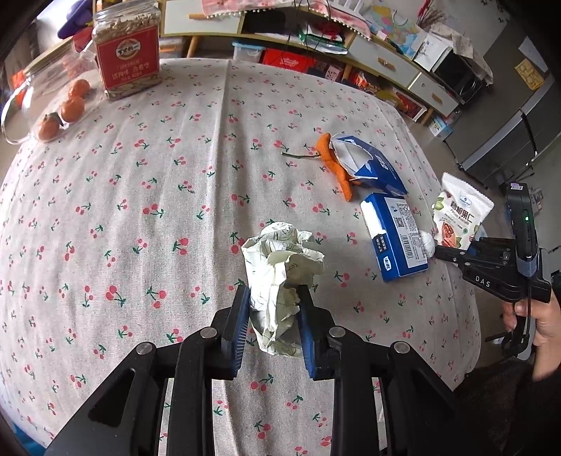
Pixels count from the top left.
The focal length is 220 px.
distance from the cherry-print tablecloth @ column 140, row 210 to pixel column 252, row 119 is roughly 16.5 cm
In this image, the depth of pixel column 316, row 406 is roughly 13.1 cm.
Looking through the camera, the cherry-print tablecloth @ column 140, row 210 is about 15.3 cm away.
